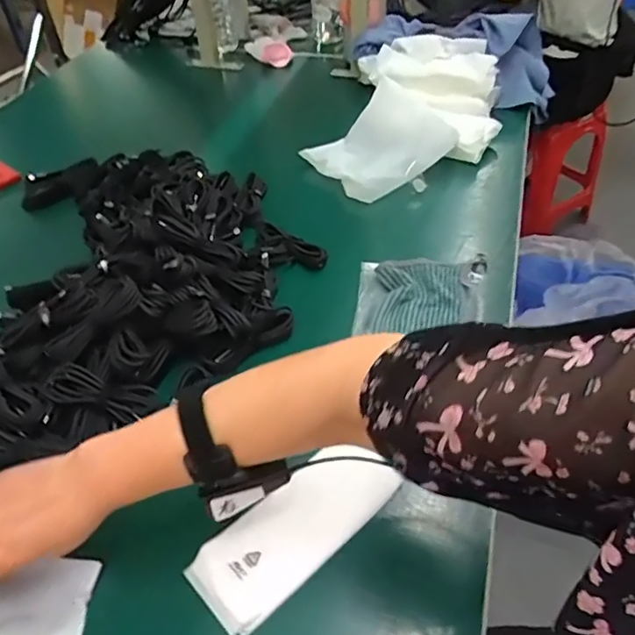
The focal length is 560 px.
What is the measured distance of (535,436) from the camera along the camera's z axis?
0.275m

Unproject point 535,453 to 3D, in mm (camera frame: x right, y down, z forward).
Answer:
(107, 67, 277)

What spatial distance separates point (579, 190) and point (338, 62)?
108.1 cm

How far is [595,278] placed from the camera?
4.631 ft

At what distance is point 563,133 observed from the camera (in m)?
1.667

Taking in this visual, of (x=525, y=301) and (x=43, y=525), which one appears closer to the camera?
(x=43, y=525)

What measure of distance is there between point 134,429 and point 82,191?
54.5cm

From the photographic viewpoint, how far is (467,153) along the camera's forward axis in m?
0.849

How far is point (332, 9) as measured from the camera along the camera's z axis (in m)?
1.204

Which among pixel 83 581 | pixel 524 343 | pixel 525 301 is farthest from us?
pixel 525 301

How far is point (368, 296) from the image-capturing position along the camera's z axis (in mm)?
641

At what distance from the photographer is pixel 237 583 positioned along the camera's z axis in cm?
43.4

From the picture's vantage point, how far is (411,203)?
2.653 feet

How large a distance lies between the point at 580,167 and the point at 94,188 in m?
1.581

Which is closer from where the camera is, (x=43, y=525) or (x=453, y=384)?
(x=453, y=384)

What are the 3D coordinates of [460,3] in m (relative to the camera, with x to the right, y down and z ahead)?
(0.328, -0.721, 1.294)

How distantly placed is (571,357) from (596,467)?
0.169 feet

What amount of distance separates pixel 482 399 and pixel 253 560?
0.840ft

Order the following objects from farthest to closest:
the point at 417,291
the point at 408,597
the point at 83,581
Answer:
the point at 417,291, the point at 408,597, the point at 83,581

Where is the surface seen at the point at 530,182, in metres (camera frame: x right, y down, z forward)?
(0.689, -0.436, 1.825)

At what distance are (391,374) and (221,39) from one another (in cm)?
109.5

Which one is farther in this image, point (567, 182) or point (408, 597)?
point (567, 182)

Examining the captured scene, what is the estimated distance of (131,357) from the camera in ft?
1.805
